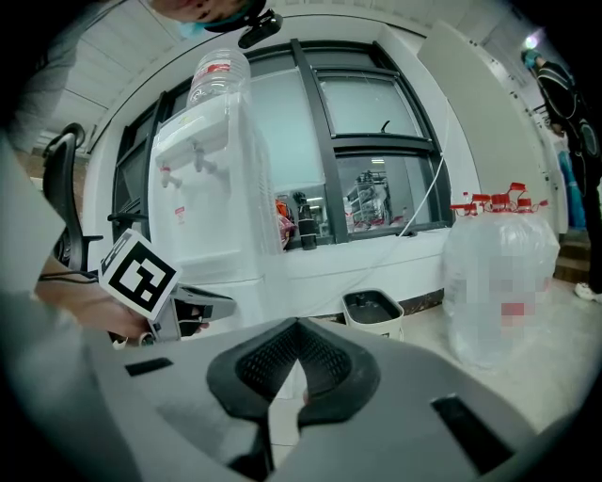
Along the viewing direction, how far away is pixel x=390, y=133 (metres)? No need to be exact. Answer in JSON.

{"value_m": 0.77}

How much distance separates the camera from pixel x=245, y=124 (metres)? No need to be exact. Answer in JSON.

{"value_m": 0.25}

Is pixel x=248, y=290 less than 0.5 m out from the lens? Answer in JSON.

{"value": true}

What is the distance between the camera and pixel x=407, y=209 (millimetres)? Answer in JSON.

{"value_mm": 958}

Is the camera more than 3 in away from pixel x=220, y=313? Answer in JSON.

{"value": true}

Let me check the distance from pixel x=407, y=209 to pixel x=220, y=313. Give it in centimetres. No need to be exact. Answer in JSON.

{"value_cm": 130}

